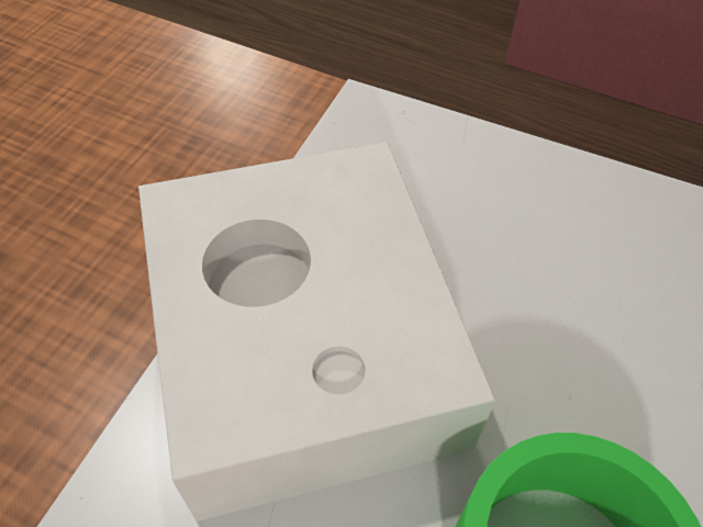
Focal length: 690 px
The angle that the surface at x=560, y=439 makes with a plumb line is 90 deg.
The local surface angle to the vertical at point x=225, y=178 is 90 deg.
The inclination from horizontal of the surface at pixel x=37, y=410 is 0 deg.
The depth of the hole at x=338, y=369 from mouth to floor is 0.004 meters.
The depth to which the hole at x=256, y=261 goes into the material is 0.020 meters.
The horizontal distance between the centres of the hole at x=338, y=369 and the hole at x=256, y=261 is 0.069 meters.
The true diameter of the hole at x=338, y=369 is 0.023 meters.
